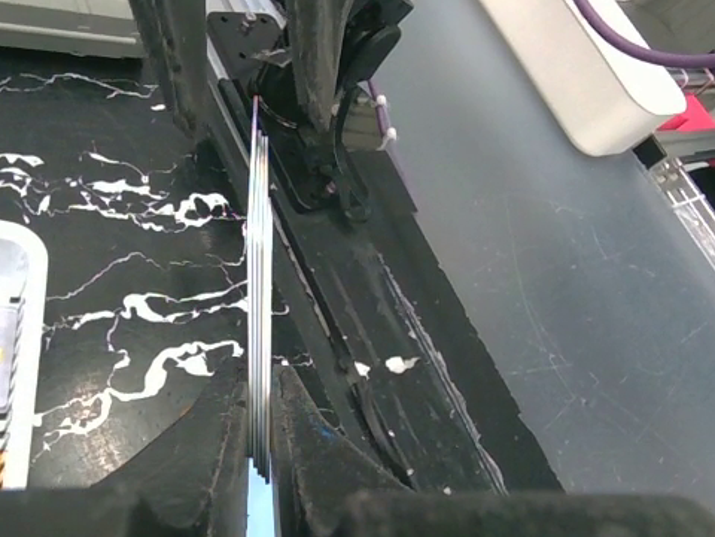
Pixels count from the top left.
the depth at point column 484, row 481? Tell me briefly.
17.7 inches or so.

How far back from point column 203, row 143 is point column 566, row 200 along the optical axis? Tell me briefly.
Estimated 8.2 inches.

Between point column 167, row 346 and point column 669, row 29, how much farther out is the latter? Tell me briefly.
66.4 inches, approximately.

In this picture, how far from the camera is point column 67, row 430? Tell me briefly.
Roughly 12.6 inches.

